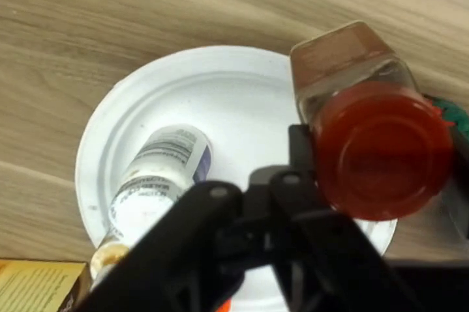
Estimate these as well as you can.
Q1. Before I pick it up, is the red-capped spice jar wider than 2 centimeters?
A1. Yes

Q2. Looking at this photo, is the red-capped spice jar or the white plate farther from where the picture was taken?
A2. white plate

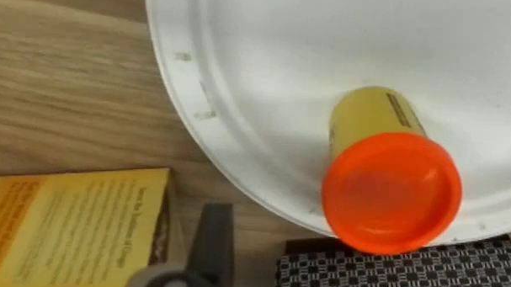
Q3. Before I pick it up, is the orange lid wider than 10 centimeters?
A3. No

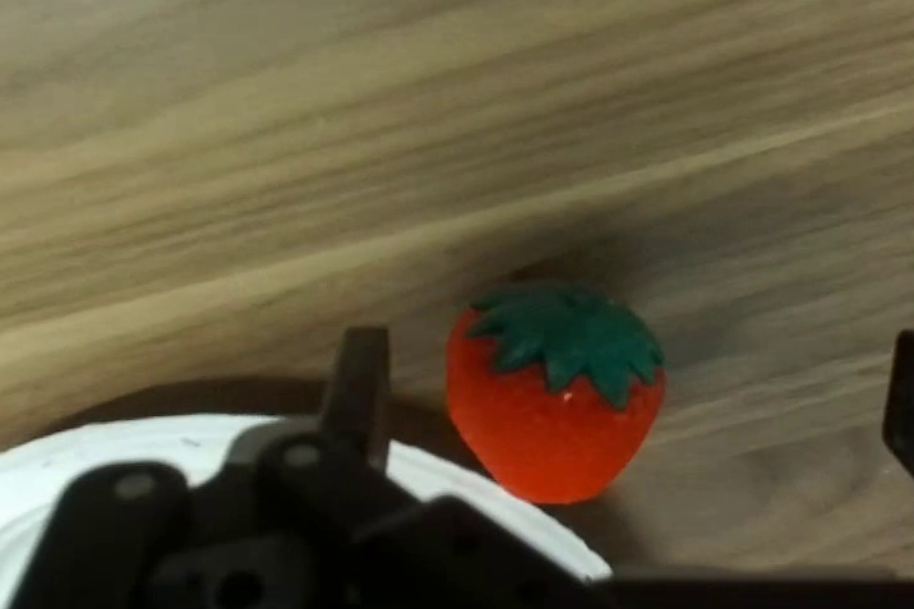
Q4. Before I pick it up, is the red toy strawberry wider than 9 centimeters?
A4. No

